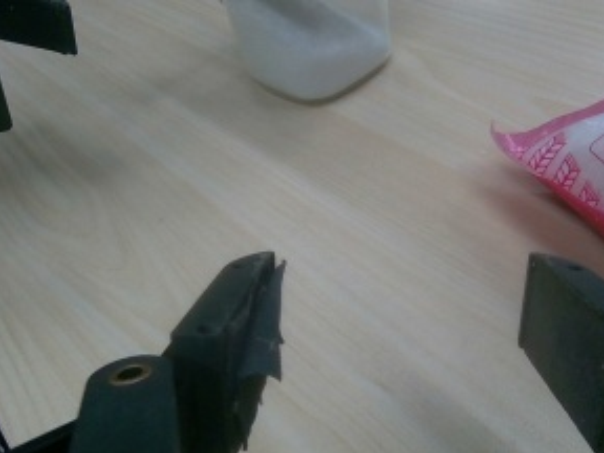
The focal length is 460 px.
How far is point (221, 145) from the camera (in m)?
0.23
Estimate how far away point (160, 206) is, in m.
0.21
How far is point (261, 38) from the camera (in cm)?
22.7
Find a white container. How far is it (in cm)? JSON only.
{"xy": [313, 42], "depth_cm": 22.3}
